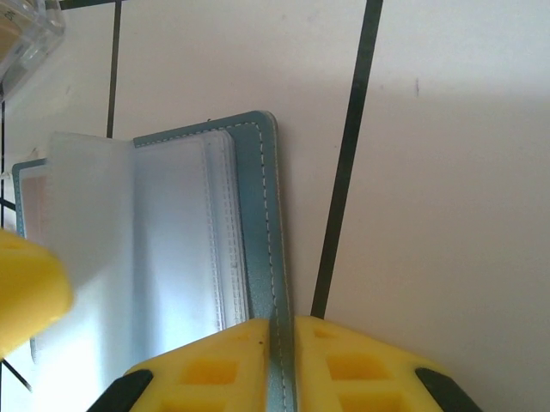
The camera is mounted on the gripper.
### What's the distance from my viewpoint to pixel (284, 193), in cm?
9.4 centimetres from the camera.

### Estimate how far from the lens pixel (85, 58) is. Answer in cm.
14.0 centimetres.

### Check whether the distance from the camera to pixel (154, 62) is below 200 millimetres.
yes

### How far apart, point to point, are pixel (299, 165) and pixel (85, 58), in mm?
~111 millimetres

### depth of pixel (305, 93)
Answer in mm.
Looks like 88 millimetres.

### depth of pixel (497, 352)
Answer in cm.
6.9 centimetres from the camera.

